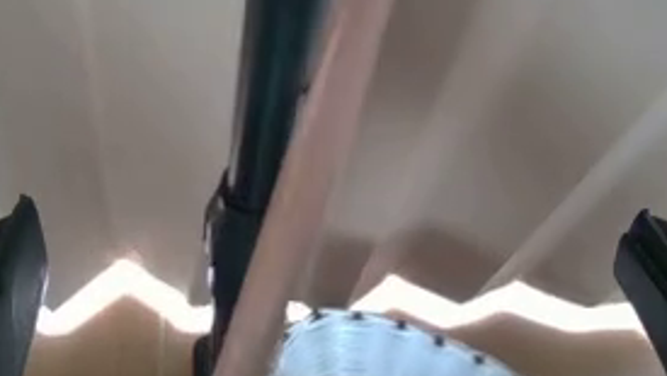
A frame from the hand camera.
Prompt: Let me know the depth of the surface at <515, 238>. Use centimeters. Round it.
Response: I'd say 99 cm.

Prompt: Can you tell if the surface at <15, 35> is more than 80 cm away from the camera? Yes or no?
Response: no

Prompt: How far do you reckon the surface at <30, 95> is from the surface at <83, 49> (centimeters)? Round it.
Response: I'd say 8 cm.

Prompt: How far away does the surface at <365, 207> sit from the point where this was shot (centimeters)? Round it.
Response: 87 cm from the camera.

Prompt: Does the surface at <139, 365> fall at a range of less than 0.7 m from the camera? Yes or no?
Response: no

